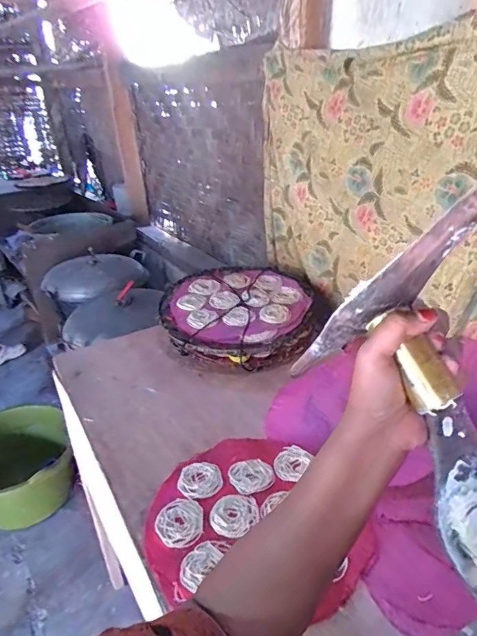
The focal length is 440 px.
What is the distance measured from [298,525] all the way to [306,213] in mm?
1037

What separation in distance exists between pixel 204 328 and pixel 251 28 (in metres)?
1.162

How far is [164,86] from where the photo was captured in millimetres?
2028

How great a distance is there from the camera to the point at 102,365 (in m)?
1.164

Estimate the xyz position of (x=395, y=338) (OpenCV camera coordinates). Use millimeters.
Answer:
(112, 14, 312)

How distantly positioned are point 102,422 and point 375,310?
789 millimetres

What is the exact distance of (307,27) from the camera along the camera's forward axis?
1094 mm

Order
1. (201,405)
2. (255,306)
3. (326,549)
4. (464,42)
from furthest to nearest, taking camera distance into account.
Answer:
1. (255,306)
2. (201,405)
3. (464,42)
4. (326,549)

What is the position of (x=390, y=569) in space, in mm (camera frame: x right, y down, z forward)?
(225, 371, 650)

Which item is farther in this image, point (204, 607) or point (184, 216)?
point (184, 216)

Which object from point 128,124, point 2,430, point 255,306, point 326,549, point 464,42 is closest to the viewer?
point 326,549

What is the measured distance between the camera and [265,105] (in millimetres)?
1298

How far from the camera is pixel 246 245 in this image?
6.099 feet

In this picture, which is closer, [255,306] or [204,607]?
[204,607]

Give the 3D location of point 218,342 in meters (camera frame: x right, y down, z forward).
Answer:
(-0.050, 0.060, 1.088)

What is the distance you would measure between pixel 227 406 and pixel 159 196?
193.1cm

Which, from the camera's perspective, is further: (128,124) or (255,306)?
(128,124)

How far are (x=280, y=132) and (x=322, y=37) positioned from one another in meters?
0.253

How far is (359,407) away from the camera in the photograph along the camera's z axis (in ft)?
1.093

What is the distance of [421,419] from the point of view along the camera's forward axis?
33.1 cm

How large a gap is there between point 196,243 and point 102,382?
1.333m

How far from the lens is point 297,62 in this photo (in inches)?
43.58

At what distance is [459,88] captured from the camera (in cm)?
80.3
